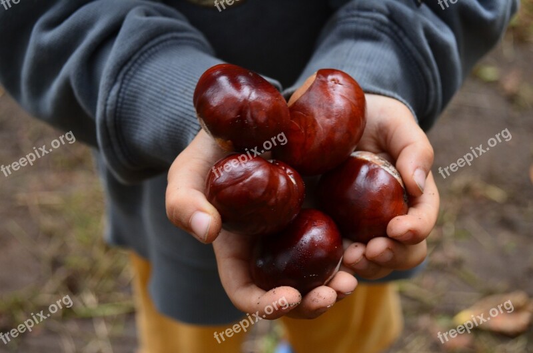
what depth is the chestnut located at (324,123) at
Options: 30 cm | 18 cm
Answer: 30 cm
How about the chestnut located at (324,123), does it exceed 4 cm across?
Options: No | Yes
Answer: No
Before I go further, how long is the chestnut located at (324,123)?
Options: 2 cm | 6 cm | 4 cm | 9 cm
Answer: 4 cm
